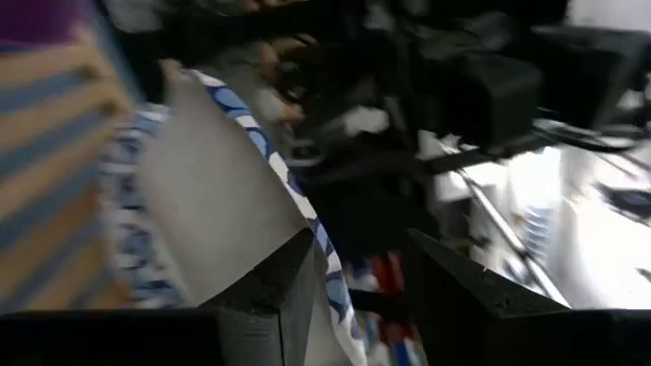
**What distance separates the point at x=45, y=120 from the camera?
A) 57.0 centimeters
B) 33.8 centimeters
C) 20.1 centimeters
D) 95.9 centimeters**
C

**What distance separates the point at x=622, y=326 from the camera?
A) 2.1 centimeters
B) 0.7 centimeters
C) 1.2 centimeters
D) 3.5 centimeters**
D

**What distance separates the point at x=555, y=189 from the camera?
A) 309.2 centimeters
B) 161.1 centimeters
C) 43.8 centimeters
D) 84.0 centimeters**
A

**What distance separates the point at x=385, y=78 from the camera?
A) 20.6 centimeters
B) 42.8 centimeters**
A

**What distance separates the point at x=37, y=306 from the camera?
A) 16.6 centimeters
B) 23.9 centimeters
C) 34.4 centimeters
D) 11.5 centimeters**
A

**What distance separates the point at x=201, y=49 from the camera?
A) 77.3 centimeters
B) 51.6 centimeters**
B

